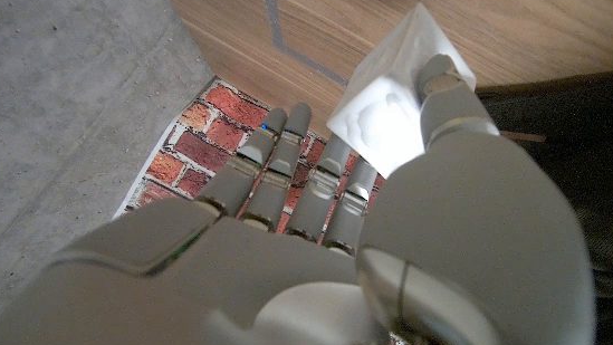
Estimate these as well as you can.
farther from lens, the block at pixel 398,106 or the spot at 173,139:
The spot at 173,139.
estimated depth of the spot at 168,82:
0.547 m.
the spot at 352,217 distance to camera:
0.137 m.
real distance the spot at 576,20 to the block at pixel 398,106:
0.173 m.
